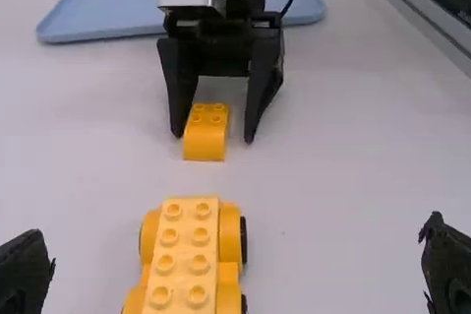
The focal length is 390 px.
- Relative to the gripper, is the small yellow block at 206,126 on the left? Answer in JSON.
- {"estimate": true}
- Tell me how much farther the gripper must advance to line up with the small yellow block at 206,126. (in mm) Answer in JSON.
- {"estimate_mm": 191}
